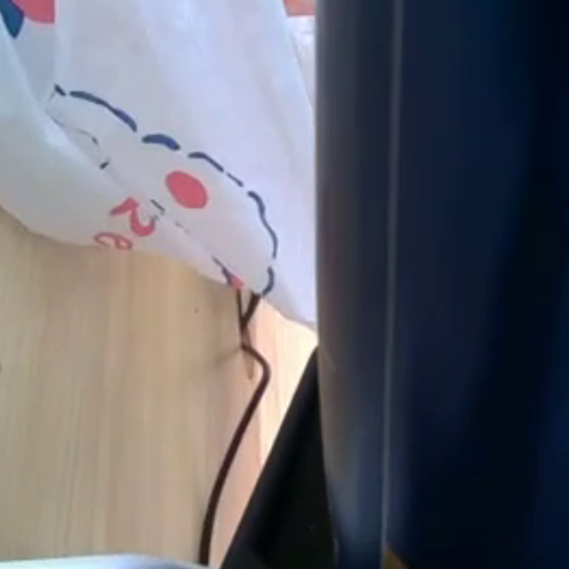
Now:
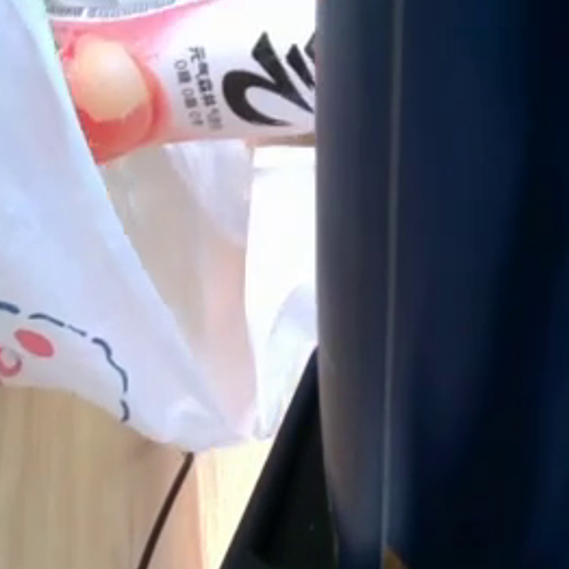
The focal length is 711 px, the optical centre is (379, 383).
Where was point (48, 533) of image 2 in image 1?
[145, 425]
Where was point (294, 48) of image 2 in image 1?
out of view
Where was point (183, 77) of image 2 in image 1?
out of view
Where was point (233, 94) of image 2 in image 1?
out of view
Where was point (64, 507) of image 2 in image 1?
[157, 402]
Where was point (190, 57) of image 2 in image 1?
out of view
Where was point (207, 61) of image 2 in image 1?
out of view
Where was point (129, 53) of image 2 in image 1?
out of view
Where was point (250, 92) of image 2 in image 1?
out of view
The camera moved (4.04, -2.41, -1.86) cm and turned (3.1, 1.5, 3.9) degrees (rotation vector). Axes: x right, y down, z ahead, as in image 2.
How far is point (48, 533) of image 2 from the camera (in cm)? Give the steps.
Same point in image 1: (145, 425)
Lens distortion: small
Without the rotation = (145, 425) rotated by (-3.1, -1.5, -3.9) degrees = (128, 481)
Parallax in x = 128 - 48 = 80 px
Pixels from centre = 128 - 379 = -251 px
Depth = (focal length * move right - pixels from centre * move ahead) / parallax = (711 * 4.04 - (-251) * (-1.86)) / 80 = (2872.44 - 466.86) / 80 = 2405.58 / 80 = 30.1 cm
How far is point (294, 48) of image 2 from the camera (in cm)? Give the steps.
Same point in image 1: out of view, so can't triangulate
Depth by eye ≈ 27.4 cm
